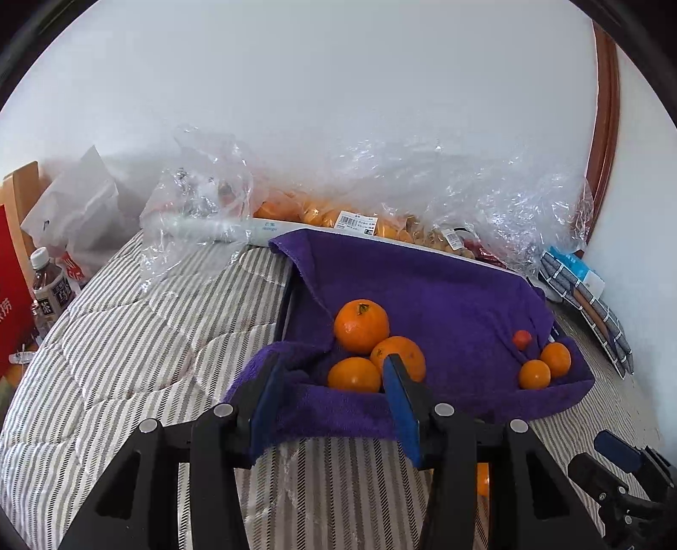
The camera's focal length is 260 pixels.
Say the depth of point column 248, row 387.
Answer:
3.3in
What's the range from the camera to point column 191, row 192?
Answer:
10.0in
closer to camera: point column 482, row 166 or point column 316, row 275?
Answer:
Point column 316, row 275
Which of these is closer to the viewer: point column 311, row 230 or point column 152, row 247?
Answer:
Point column 152, row 247
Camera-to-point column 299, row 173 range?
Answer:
15.7in
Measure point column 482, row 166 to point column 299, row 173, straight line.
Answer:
12.4in
